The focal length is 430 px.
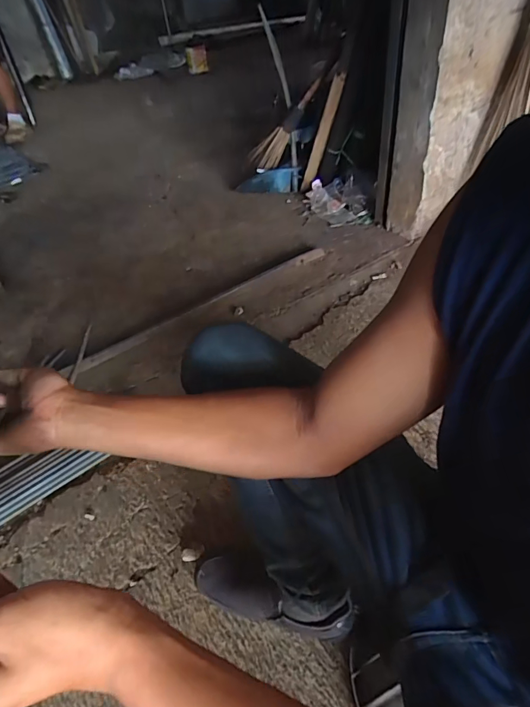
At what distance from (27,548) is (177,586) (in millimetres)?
305

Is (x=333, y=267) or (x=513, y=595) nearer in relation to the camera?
(x=513, y=595)

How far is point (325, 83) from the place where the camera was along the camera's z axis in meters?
1.522

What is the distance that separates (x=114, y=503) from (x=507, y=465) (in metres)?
0.779

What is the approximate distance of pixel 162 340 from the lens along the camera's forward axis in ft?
3.831

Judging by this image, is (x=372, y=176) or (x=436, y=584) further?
(x=372, y=176)

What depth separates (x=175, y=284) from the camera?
143.2cm

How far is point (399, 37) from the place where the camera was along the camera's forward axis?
103.1 centimetres

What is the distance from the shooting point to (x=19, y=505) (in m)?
0.871

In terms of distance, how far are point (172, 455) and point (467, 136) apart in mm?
1277

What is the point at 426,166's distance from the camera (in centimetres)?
121.9

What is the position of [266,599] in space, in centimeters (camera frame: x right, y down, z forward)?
(0.3, 37.1, 64.2)

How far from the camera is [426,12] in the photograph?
3.165 feet

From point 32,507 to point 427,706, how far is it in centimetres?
80.5

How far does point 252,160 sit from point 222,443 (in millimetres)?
1624

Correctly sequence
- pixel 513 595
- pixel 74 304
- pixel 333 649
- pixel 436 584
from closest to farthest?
1. pixel 513 595
2. pixel 436 584
3. pixel 333 649
4. pixel 74 304

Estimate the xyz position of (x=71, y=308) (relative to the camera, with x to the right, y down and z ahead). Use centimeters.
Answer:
(-62.0, -14.6, 136.6)

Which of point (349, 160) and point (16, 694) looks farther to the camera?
point (349, 160)

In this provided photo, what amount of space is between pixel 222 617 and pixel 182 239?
128.4cm

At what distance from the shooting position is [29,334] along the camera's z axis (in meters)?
1.296

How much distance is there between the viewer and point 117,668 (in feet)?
0.754

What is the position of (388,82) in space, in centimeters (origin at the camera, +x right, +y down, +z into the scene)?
(33.0, -72.4, 113.6)

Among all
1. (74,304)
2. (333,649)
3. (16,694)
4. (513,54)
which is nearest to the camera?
(16,694)
